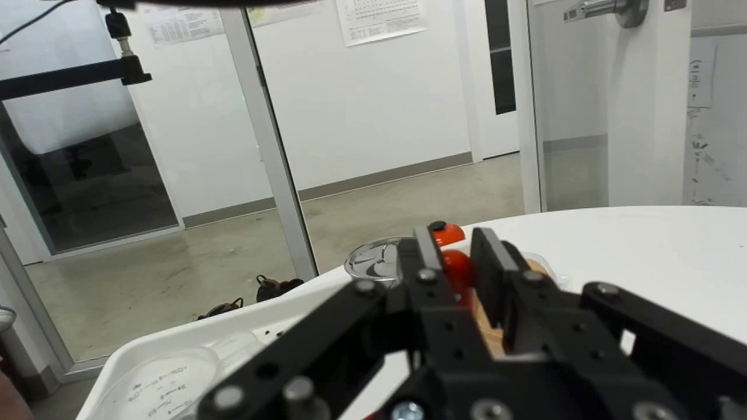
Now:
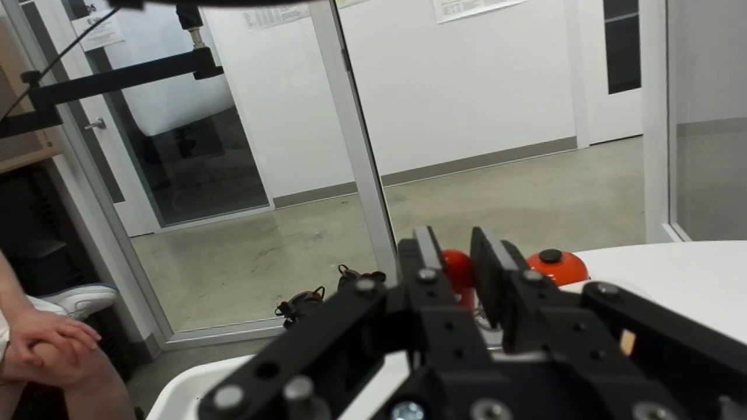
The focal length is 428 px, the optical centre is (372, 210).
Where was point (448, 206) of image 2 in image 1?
[361, 218]
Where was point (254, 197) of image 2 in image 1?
[161, 217]
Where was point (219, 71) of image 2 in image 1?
[147, 78]
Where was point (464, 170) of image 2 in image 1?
[375, 185]
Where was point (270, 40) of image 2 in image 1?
[177, 56]
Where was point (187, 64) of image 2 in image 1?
[116, 70]
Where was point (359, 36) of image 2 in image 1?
[270, 56]
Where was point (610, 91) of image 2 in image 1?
[497, 112]
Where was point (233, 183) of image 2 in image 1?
[137, 203]
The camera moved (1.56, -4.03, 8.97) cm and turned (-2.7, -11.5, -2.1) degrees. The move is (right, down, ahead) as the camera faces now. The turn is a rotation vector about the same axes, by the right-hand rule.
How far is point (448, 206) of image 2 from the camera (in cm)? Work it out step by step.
Same point in image 1: (361, 218)
Lens distortion: small
With the camera's turn undone = (361, 218) rotated by (2.7, 11.5, 2.1) degrees = (448, 199)
Shift in y = 199 − 206 = -7 px, too small to triangulate
Depth by eye ≈ 236.3 cm
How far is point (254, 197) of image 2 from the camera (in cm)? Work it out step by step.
Same point in image 1: (161, 217)
Lens distortion: small
With the camera's turn undone = (161, 217) rotated by (2.7, 11.5, 2.1) degrees = (260, 191)
Shift in x = 260 − 254 = 6 px, too small to triangulate
Depth by eye ≈ 274.7 cm
